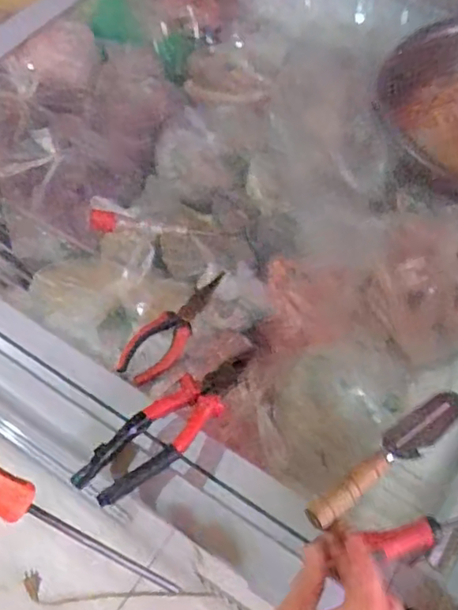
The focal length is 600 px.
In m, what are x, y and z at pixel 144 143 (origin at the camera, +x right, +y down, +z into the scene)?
(-0.129, -0.248, 0.935)

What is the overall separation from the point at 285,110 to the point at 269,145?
64 mm

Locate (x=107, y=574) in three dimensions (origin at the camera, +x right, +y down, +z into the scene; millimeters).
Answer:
(-245, 547, 1194)

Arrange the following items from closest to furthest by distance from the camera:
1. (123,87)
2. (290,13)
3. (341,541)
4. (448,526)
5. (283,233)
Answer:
(341,541)
(448,526)
(283,233)
(123,87)
(290,13)

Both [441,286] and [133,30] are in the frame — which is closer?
[441,286]

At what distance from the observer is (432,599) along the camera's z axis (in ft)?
1.617

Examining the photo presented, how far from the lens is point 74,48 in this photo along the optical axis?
100.7cm

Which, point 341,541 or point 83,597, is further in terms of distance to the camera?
point 83,597

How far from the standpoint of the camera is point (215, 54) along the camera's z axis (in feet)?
3.442

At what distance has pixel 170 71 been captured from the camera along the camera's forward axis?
102.2 centimetres

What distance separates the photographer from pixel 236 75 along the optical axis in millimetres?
1006

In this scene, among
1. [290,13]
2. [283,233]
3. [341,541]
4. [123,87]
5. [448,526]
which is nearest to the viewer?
[341,541]

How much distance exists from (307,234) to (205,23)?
53.8 centimetres

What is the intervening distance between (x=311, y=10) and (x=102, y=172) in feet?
1.655

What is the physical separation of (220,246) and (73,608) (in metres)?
0.798

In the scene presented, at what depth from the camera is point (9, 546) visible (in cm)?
121.8

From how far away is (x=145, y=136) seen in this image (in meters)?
0.939

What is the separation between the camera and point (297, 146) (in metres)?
0.959

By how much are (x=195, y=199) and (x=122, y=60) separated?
0.282 m

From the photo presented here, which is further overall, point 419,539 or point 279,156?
point 279,156

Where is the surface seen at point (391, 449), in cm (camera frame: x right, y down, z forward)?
(15.2, 13.5, 55.0)

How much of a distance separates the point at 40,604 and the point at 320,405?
0.815 meters

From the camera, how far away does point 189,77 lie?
102.3cm
